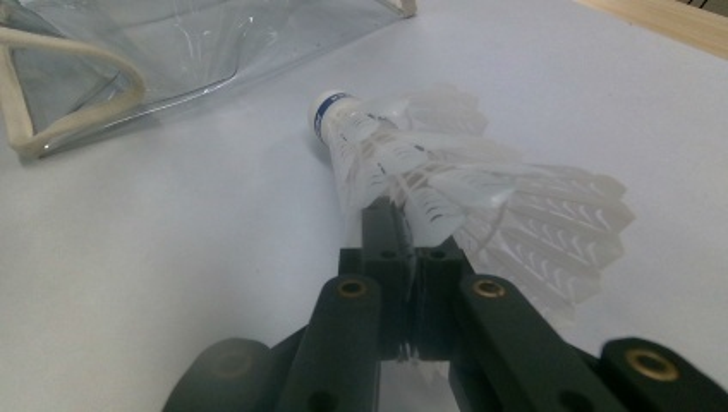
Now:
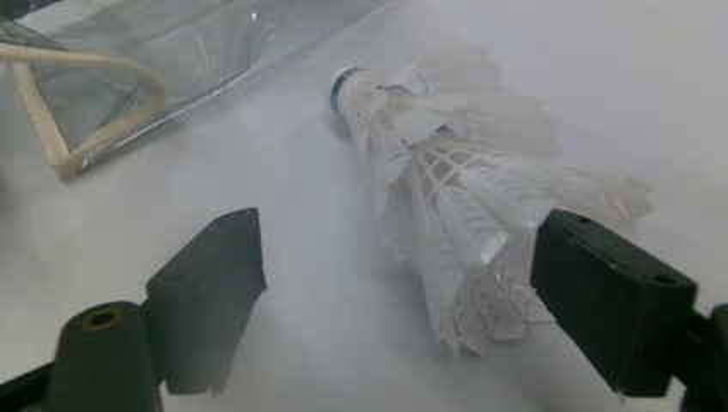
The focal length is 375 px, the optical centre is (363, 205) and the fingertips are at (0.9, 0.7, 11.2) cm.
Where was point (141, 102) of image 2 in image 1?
[119, 91]
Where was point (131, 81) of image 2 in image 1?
[112, 68]
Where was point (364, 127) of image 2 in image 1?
[349, 152]
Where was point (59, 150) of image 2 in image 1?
[22, 130]
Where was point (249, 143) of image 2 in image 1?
[225, 151]
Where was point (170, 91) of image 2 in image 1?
[150, 86]
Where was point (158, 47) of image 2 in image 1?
[141, 37]
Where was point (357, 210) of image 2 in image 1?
[325, 237]
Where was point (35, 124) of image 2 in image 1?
[1, 97]
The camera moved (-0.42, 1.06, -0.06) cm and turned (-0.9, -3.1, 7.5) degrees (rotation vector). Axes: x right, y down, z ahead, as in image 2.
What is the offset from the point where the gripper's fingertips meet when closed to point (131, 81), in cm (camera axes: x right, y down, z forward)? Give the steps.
Match in image 1: (112, 68)
Lens distortion: small
Without the rotation = (112, 68) rotated by (0.9, 3.1, -7.5) degrees = (124, 98)
Parallax in y = 98 − 81 = 17 px
Pixels from centre = 98 − 205 = -107 px
Depth = (focal length × move down − pixels from centre × move ahead) ÷ parallax = (375 × 1.06 − (-107) × (-0.06)) ÷ 17 = (397.5 − 6.42) ÷ 17 = 391.08 ÷ 17 = 23.0 cm
Right of the camera ≈ -14.4 cm
Down from the camera ≈ -7.7 cm
From the fingertips = (right, down, depth) − fingertips = (-14.4, -7.7, 23.0) − (0.9, 0.7, 11.2) = (-15.3, -8.4, 11.8) cm
Between the fingers? no
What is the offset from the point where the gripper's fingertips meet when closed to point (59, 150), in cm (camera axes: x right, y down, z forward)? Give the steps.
Match in image 1: (22, 130)
Lens distortion: small, but the shift is too small to rely on once the turn is undone
Estimated depth ≈ 19.8 cm
Right of the camera ≈ -16.3 cm
Down from the camera ≈ -3.0 cm
From the fingertips = (right, down, depth) − fingertips = (-16.3, -3.0, 19.8) − (0.9, 0.7, 11.2) = (-17.2, -3.7, 8.6) cm
Between the fingers? no
